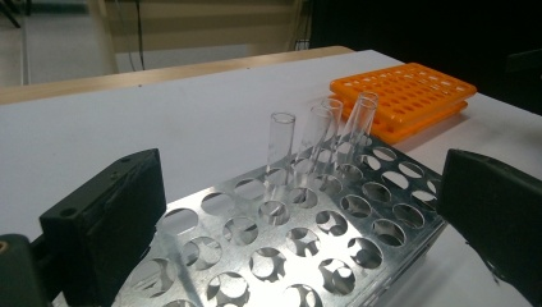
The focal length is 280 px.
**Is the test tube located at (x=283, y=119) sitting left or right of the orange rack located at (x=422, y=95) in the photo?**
left

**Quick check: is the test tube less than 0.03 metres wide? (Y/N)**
Y

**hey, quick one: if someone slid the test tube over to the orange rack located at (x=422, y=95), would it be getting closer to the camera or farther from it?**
farther

